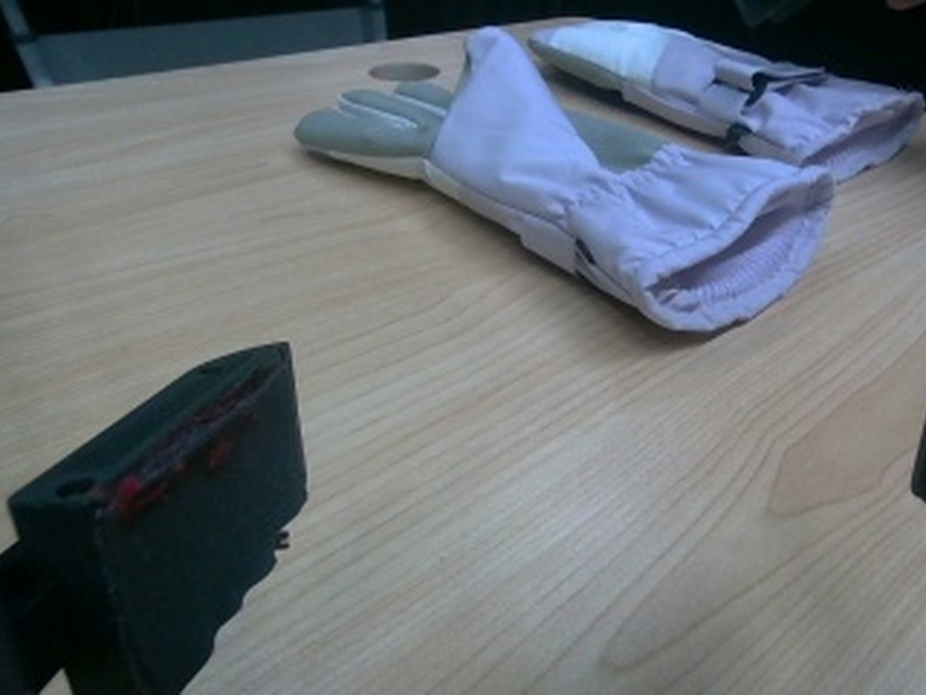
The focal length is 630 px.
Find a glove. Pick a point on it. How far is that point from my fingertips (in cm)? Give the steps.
Where the fingertips would meet: pixel (603, 389), depth ≈ 11.4 cm
Glove: pixel (803, 117), depth ≈ 31.7 cm
Forward = object depth - fingertip depth = 31.7 - 11.4 = 20.3 cm
Right of the fingertips ≈ 11.8 cm
Down from the fingertips ≈ -12.4 cm
Total distance = √(forward² + right² + down²) = √(20.3² + 11.8² + (-12.4)²) = 26.6 cm
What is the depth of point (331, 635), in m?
0.128
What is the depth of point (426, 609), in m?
0.133
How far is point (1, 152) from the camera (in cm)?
30.7
